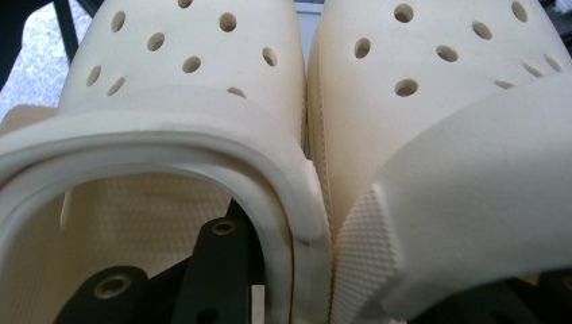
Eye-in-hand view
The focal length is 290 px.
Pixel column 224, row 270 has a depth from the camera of 6 cm.
